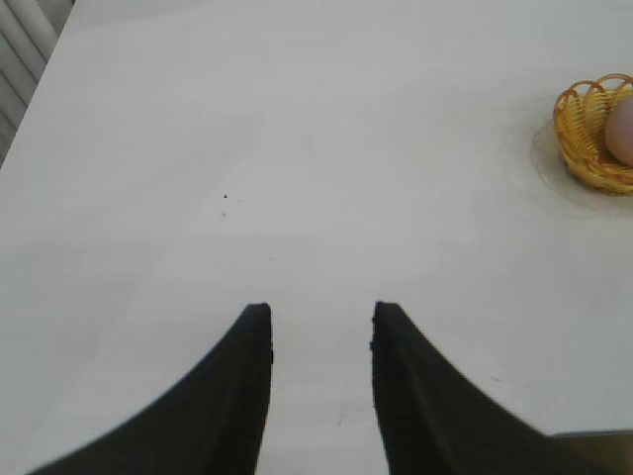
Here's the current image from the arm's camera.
For this image, determine the depth of the point at (458, 225).
40 cm
Along the viewing direction, how far away is the point at (253, 107)?
48 cm
The point at (284, 264) and the point at (174, 438): which of them is farther from the lens?
The point at (284, 264)
